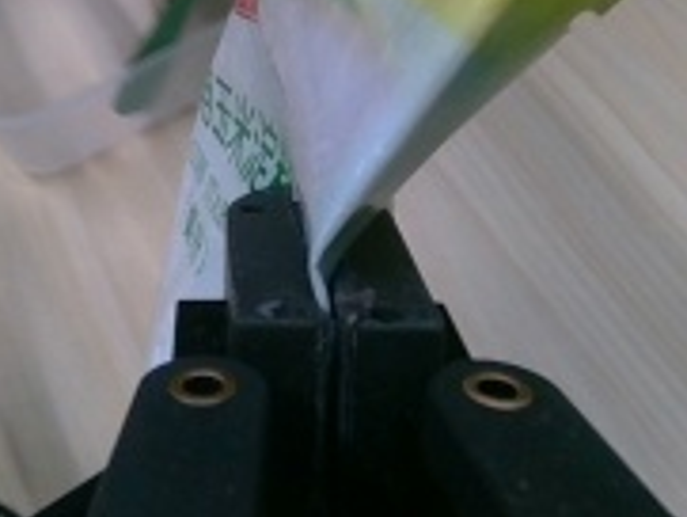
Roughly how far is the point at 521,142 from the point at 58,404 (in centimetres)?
21.3

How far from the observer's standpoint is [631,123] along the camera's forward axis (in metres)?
0.36

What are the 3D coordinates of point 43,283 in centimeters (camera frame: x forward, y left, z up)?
(31.6, 11.9, -1.0)

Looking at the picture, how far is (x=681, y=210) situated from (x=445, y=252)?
0.306 ft

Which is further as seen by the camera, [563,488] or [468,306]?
[468,306]

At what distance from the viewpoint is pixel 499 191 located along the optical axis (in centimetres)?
34.4

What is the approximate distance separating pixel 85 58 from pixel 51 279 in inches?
4.45

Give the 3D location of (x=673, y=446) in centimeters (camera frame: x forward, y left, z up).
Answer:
(30.0, -10.8, -6.2)

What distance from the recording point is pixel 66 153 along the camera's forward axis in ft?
1.07

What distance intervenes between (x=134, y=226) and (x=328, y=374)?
0.868 feet

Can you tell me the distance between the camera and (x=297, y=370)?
0.08 meters

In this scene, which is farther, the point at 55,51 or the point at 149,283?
the point at 55,51

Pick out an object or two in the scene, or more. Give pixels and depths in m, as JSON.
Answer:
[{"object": "container", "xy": [24, 20], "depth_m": 0.375}]

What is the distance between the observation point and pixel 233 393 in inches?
2.73

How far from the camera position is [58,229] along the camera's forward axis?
1.075 ft

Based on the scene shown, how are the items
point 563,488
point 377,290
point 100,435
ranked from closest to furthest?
1. point 563,488
2. point 377,290
3. point 100,435

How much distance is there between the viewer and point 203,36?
12.16 inches

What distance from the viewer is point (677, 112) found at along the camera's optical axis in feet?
1.20
